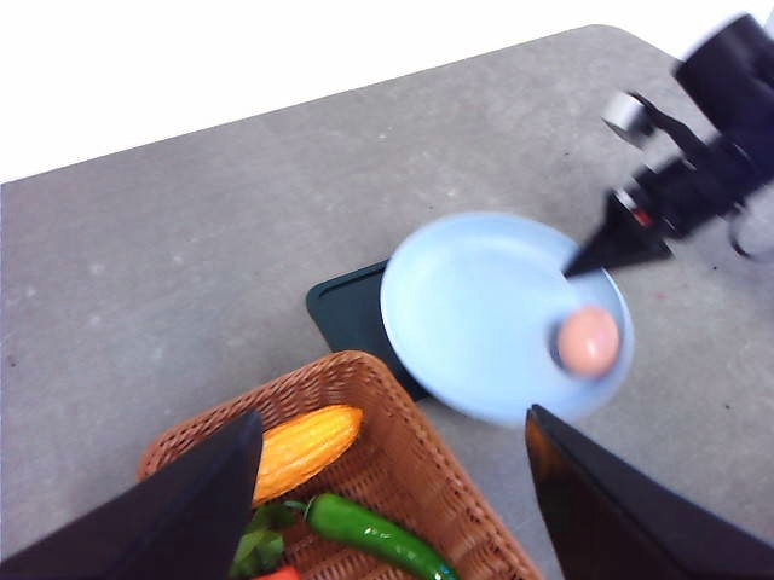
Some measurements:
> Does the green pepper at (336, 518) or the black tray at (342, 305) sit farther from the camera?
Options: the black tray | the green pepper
the black tray
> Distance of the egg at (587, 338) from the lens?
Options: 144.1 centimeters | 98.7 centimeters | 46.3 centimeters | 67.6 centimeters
46.3 centimeters
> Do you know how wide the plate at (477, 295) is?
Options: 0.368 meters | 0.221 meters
0.221 meters
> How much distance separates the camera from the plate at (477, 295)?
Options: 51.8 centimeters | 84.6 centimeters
51.8 centimeters
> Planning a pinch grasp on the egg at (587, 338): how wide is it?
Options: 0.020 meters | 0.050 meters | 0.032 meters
0.050 meters
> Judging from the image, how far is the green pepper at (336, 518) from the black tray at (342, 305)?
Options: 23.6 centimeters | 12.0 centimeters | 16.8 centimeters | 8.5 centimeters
23.6 centimeters
